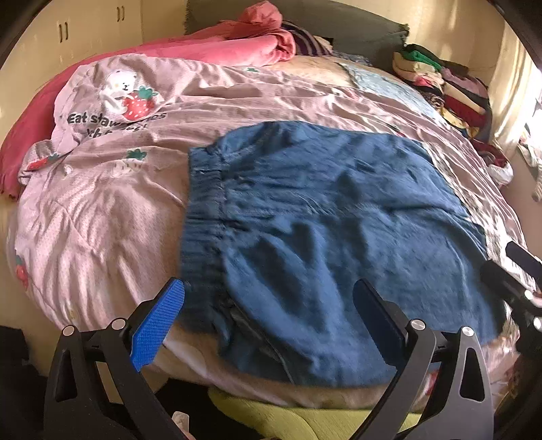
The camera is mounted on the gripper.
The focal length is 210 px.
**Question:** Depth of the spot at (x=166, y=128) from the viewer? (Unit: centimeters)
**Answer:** 27.2 centimeters

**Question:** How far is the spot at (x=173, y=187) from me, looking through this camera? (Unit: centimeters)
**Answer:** 22.0 centimeters

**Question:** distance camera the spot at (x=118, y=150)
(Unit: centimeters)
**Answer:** 25.2 centimeters

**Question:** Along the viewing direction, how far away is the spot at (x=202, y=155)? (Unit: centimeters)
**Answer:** 22.6 centimeters

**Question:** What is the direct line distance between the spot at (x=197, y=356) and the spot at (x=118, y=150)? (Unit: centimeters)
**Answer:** 30.9 centimeters

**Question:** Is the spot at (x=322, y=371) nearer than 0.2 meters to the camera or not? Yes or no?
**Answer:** Yes

